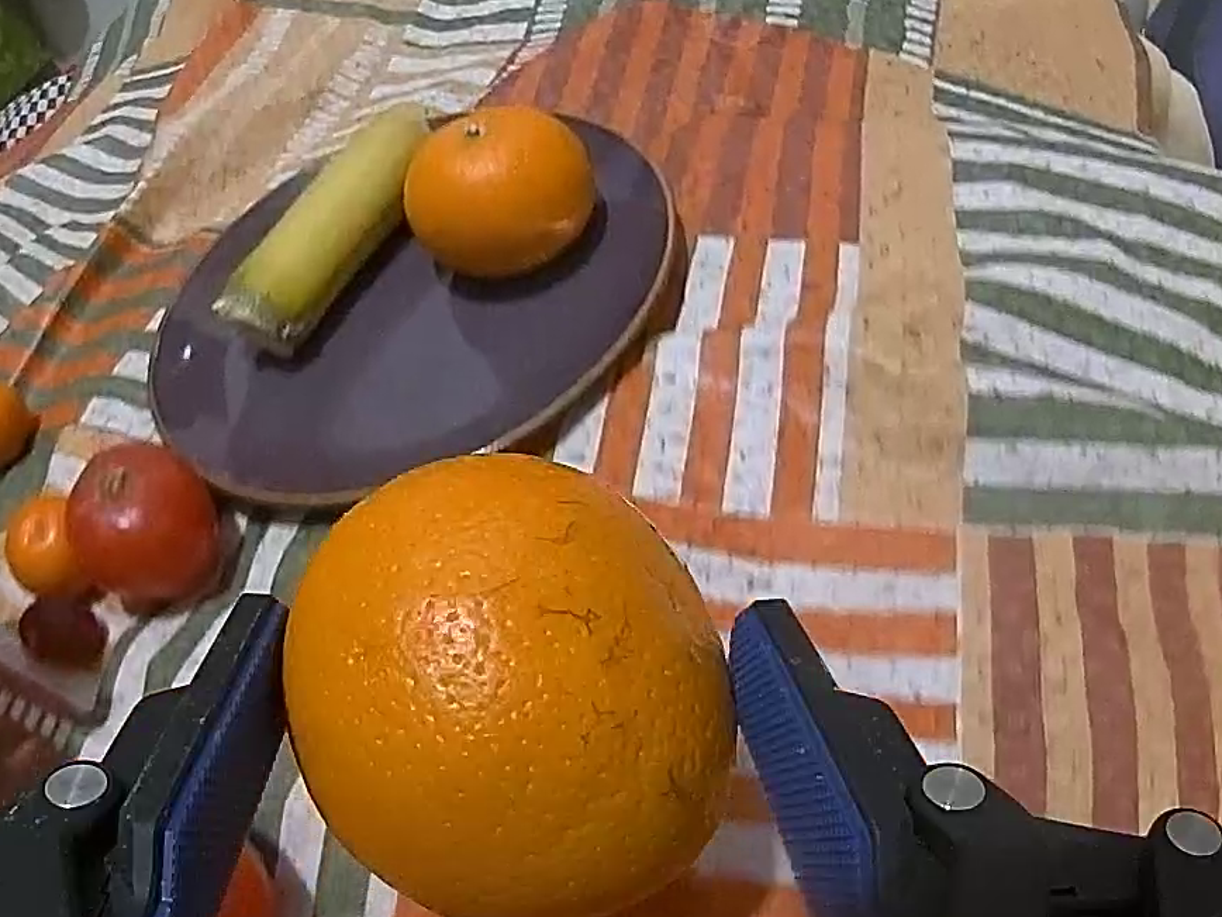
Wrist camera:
**Question:** If you walked around to the far side and faced the camera, would the red pomegranate be on your left or right relative to the orange at (499, 190)?
**Answer:** right

**Question:** Which direction, right or left, would the red pomegranate need to go to end up on the other side of the orange at (499, 190) as seen by the camera?
**Answer:** right

**Question:** If the items were numbered upward starting from the bottom of the picture, which of the red pomegranate or the orange at (499, 190) gets the larger number?
**Answer:** the orange

**Question:** If a curtain were drawn across the photo starting from the left edge, would the purple plate at (393, 373) be hidden before the centre is?
**Answer:** yes

